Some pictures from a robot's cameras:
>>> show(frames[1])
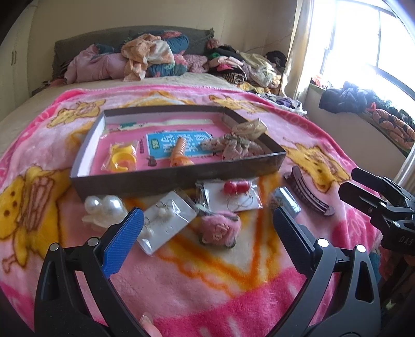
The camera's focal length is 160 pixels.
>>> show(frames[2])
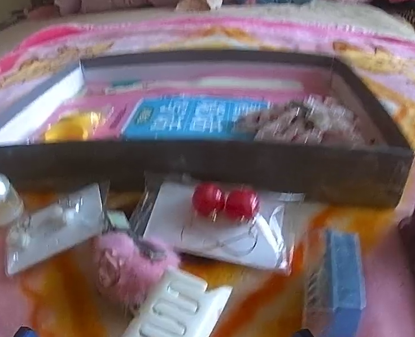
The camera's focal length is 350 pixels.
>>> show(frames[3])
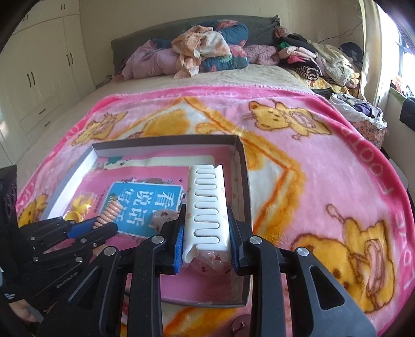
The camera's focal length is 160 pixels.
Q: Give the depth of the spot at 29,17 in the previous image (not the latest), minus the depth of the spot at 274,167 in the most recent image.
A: 146.6 cm
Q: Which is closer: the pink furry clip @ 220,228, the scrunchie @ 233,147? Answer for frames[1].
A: the pink furry clip
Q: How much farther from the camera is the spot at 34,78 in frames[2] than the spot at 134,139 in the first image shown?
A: 22.3 cm
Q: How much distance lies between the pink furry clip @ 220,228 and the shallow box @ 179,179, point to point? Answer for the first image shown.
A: 7.3 cm
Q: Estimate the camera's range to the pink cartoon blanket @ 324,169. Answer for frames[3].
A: 21.9 cm
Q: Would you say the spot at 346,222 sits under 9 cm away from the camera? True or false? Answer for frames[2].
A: false
